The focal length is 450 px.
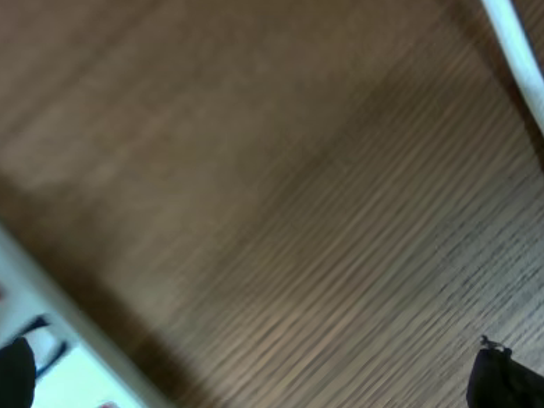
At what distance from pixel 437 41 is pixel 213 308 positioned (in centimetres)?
13.0

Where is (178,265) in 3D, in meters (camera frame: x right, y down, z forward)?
(-0.034, 0.022, 0.163)

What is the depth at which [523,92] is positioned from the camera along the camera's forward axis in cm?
17.1

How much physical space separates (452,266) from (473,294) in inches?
0.48

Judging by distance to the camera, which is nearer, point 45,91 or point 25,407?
point 25,407

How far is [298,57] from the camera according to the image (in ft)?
0.561

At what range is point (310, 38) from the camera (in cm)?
17.2

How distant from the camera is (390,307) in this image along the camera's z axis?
164mm

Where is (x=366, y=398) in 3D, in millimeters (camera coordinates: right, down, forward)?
(33, 69, 160)

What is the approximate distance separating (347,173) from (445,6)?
75mm

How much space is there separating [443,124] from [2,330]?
0.166 meters

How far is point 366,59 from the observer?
0.563ft

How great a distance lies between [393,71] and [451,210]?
0.184ft

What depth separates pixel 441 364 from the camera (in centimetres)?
16.2

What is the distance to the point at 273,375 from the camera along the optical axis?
0.526 feet

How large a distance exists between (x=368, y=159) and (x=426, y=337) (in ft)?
0.221

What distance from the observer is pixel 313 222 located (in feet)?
0.543

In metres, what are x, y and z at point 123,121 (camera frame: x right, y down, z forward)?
(-0.056, -0.031, 0.167)

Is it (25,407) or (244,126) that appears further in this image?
(244,126)

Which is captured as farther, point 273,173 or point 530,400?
point 273,173

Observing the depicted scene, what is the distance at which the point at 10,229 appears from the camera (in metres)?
0.162
